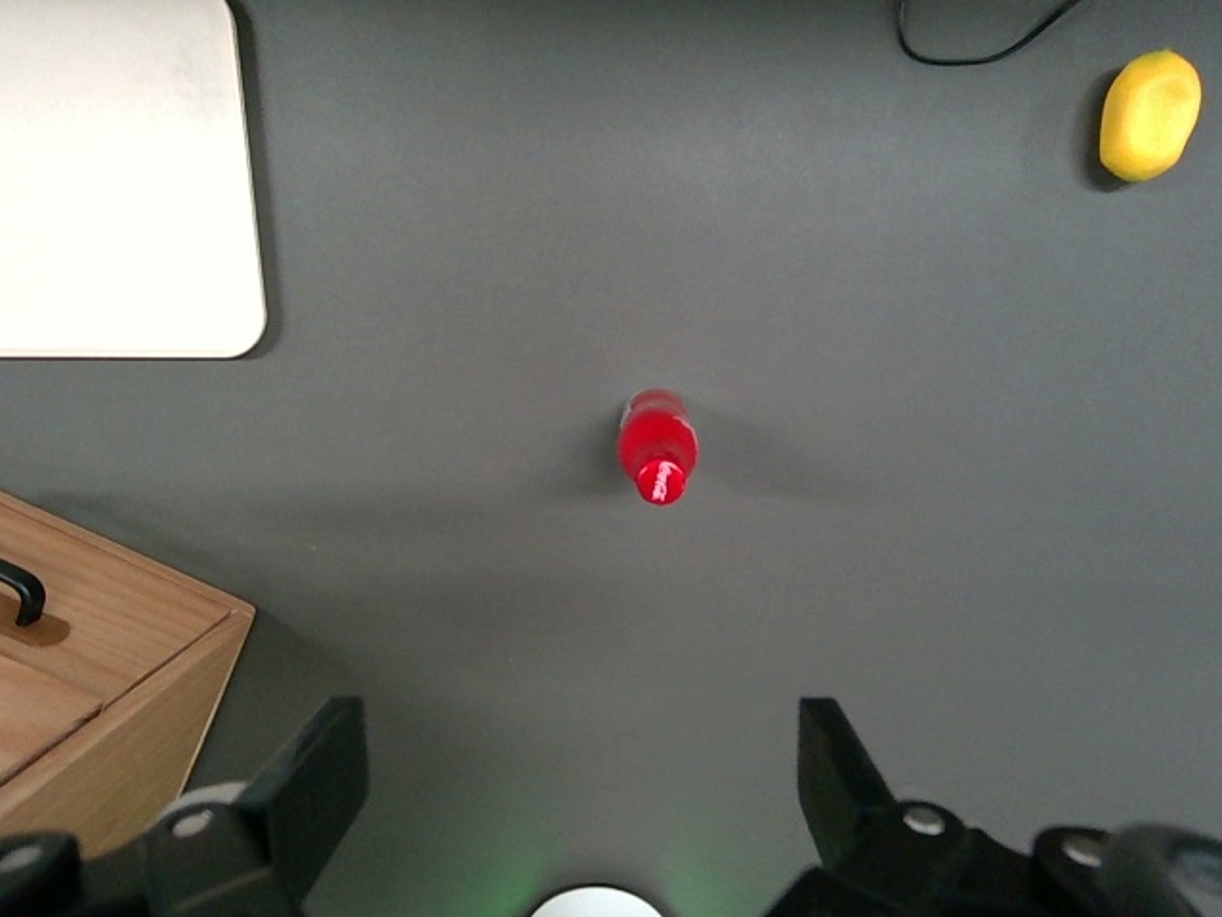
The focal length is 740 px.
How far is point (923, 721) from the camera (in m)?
0.655
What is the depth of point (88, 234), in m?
0.561
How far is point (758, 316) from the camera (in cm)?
57.3
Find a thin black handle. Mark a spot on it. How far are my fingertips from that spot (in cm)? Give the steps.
Where the fingertips would meet: at (573, 712), depth ≈ 15.5 cm
Thin black handle: at (20, 577), depth ≈ 49.0 cm
Ahead = object depth - fingertip depth = 49.0 - 15.5 = 33.5 cm
Right of the fingertips ≈ -39.4 cm
Down from the fingertips ≈ 2.7 cm
Straight-line distance = √(ahead² + right² + down²) = √(33.5² + (-39.4)² + 2.7²) = 51.8 cm
